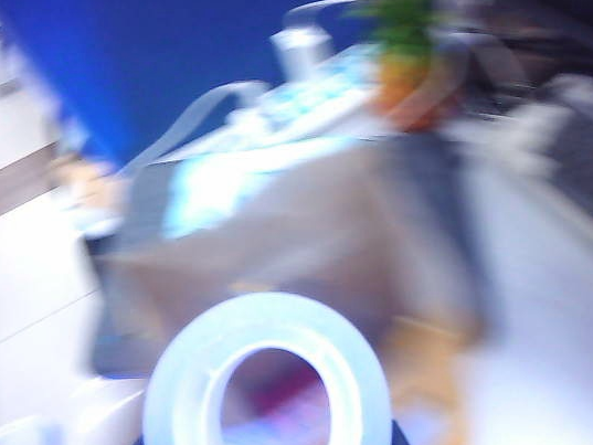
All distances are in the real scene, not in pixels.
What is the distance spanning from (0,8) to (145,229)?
0.269 m

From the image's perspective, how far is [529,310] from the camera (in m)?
0.463

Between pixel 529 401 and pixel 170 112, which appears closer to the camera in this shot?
pixel 529 401

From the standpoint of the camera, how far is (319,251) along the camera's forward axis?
0.913ft

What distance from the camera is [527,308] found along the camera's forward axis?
0.465 metres

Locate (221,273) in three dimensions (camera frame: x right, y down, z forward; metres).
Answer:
(-0.039, 0.026, 0.261)

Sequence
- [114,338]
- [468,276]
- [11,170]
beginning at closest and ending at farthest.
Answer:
[468,276] → [114,338] → [11,170]

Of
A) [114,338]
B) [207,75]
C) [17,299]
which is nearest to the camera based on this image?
[114,338]

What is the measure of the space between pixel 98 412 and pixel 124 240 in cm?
19.4

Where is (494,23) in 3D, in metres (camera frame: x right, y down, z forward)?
(0.213, -0.214, 0.539)

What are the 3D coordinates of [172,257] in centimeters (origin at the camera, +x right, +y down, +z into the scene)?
(-5.9, 1.7, 24.2)

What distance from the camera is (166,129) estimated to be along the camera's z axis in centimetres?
69.7

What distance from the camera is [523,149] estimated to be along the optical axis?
540 millimetres

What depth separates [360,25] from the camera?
708 millimetres

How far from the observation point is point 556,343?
1.438 ft

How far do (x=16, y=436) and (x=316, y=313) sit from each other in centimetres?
52.9

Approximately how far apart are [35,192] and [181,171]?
1.595 metres

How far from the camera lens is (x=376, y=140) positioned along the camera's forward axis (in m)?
0.624

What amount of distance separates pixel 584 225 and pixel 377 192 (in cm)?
32.4

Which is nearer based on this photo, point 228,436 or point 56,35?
point 228,436

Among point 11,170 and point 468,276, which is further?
point 11,170

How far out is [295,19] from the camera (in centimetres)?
66.5

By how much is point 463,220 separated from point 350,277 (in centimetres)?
25.4
